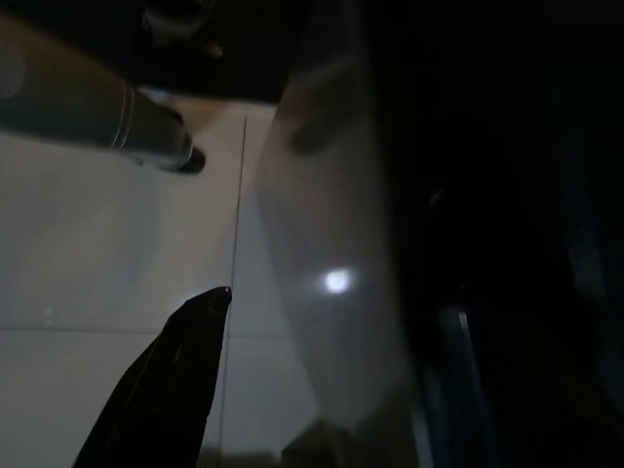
| far object point (222, 130) vs point (145, 353) | point (222, 130) |
| farther target (point (211, 352), point (294, 420)) | point (294, 420) |
| point (213, 367) distance from viewpoint | 3.5 inches |
| depth of point (251, 182) | 36.2 inches |
